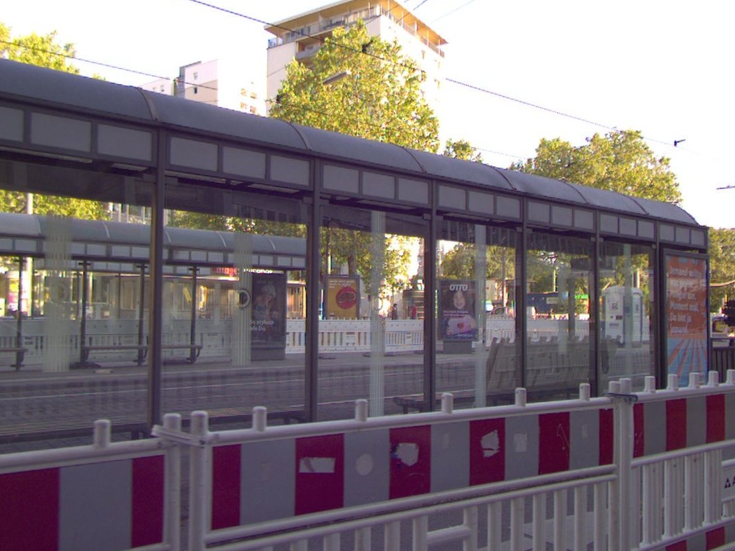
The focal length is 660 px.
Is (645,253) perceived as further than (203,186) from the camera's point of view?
Yes

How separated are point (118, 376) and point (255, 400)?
140 inches

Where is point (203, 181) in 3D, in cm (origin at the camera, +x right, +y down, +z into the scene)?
(-168, -92, 659)

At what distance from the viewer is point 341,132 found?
6.10 meters

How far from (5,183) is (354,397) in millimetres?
6594

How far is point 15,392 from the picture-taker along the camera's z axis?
33.6 ft

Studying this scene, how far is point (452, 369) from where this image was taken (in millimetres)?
15737

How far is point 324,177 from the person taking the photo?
221 inches

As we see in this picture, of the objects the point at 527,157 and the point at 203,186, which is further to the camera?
the point at 527,157

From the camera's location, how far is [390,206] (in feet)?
22.0

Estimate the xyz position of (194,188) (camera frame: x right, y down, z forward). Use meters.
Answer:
(-1.71, -0.82, 6.39)

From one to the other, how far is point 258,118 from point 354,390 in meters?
6.81

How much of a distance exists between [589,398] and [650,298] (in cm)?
185

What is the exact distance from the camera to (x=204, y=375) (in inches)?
523

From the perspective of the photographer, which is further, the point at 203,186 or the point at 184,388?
the point at 184,388

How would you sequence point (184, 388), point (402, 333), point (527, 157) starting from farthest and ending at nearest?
point (527, 157) > point (402, 333) > point (184, 388)

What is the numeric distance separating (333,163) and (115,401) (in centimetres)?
594

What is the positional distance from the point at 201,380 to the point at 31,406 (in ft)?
11.6

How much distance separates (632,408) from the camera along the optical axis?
8870mm

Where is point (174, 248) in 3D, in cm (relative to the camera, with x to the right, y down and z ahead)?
(-411, -55, 1371)

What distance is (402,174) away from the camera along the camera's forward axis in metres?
6.19

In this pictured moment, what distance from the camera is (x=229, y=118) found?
529 cm

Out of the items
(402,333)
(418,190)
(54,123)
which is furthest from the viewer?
(402,333)
